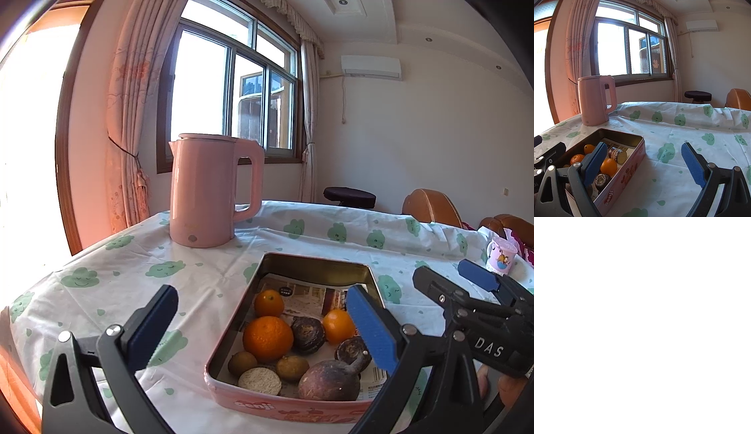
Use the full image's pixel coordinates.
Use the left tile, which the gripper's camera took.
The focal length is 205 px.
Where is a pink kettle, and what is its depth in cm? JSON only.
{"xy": [209, 190], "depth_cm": 36.2}
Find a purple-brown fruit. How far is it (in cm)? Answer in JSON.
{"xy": [328, 381], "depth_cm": 9.7}
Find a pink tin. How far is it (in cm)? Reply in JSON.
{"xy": [234, 402], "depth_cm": 10.7}
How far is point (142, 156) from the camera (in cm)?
84.9
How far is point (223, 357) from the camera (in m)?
0.154
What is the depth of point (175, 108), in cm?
100.3
